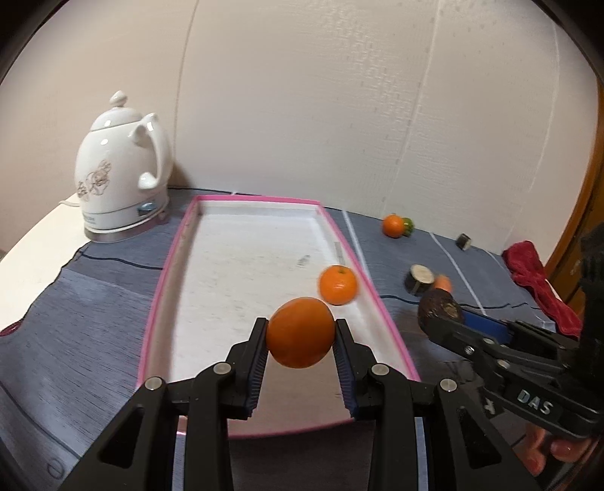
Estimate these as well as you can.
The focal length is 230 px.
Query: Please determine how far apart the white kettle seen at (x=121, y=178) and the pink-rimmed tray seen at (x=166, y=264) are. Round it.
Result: 5 inches
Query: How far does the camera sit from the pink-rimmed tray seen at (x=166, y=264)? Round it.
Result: 7 inches
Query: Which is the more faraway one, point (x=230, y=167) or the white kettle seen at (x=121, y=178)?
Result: point (x=230, y=167)
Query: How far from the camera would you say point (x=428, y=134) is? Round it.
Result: 12 inches
